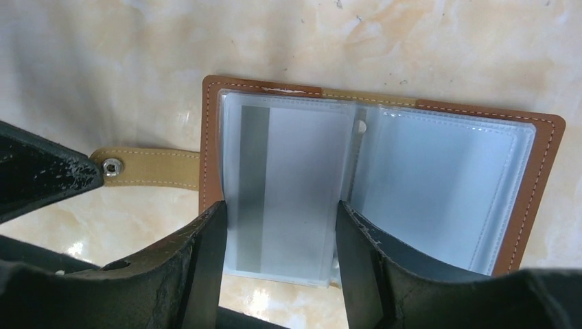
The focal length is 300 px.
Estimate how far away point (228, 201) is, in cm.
14.8
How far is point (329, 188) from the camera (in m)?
0.140
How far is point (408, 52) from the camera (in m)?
0.135
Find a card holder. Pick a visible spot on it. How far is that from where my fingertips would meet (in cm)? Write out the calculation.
Where the fingertips would meet: at (283, 207), depth: about 14.9 cm
Card holder: at (437, 166), depth: about 13.6 cm
Forward = object depth - fingertip depth = 13.6 - 14.9 = -1.3 cm
Right of the fingertips: about 7.1 cm
Down from the fingertips: about -2.1 cm
Distance = sqrt(forward^2 + right^2 + down^2) = sqrt((-1.3)^2 + 7.1^2 + (-2.1)^2) = 7.5 cm
